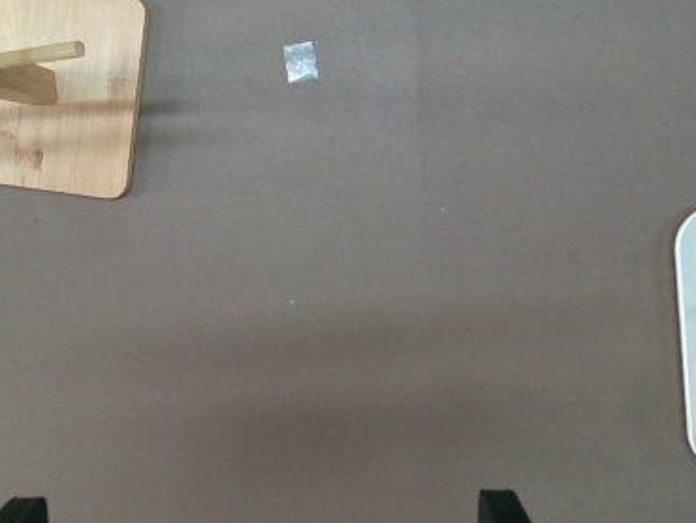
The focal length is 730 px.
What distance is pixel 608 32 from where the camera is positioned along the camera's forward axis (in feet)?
1.87

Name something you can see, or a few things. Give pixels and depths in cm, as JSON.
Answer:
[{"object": "small scrap", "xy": [303, 63], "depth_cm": 57.0}]

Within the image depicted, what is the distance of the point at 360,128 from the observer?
576 millimetres

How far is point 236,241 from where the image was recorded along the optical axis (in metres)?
0.59

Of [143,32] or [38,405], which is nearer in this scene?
[143,32]

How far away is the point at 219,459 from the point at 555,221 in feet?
1.10

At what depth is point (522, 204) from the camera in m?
0.58

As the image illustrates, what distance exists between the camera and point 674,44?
0.57 meters

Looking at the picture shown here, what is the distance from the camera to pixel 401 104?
57.4 centimetres

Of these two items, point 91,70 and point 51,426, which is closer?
point 91,70

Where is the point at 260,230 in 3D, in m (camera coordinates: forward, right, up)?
(0.585, -0.071, 0.025)

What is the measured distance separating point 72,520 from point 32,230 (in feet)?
0.81

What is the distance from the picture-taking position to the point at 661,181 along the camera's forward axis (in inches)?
22.98

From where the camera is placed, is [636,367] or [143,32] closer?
[143,32]

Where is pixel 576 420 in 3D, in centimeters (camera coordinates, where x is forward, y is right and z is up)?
(60.5, 18.5, -12.9)

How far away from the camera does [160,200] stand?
0.58 metres

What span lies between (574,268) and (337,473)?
10.03 inches

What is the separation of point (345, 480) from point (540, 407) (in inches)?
6.72
